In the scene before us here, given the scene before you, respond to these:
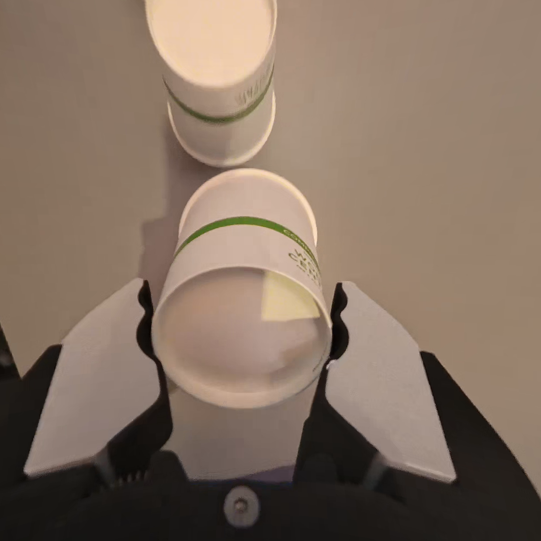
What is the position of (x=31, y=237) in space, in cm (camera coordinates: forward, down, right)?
(25.3, -3.0, -21.7)

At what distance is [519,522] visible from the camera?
0.051m

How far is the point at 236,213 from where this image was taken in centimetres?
12.3

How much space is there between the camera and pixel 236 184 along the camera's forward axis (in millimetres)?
156

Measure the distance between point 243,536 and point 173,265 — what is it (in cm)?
8.5

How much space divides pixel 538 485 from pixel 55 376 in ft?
1.664

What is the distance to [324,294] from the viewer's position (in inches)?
11.54

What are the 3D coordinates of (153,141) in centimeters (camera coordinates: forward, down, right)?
(25.9, -10.9, -10.2)

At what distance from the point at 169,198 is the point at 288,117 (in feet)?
0.405

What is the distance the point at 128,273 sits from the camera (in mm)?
268

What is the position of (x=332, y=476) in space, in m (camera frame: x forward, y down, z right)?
(0.054, 0.039, 0.012)

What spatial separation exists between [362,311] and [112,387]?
8.3 centimetres

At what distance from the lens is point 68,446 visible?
0.177 ft

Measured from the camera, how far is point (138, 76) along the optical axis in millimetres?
252

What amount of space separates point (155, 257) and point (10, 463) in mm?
233

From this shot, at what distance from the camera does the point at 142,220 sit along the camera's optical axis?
0.265m

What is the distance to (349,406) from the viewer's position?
0.070 meters

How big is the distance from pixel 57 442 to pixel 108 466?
0.012 metres
